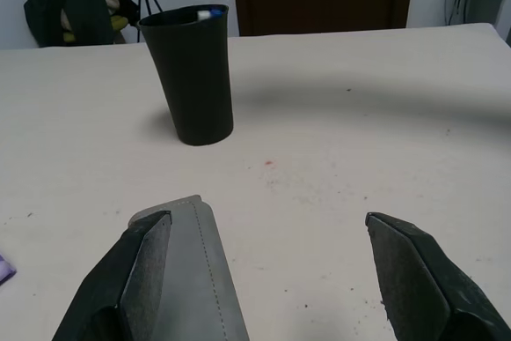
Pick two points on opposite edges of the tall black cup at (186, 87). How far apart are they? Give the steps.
Actual span ≈ 13.2 cm
Edges: (183, 8), (189, 144)
Apparent span = √((189 − 183)² + (144 − 8)²) = 136 px
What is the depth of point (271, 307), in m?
0.193
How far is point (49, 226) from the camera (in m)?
0.277
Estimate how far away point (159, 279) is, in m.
0.105
